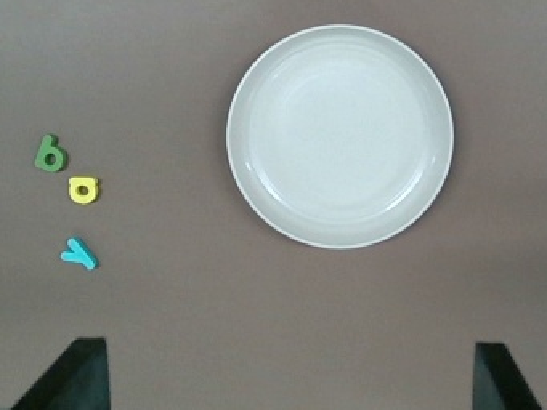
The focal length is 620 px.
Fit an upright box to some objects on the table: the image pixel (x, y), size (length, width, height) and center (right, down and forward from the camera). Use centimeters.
1. white plate: [339, 136], [19.5, 19.5, 1.6], [5.9, -6.0, 55.5] cm

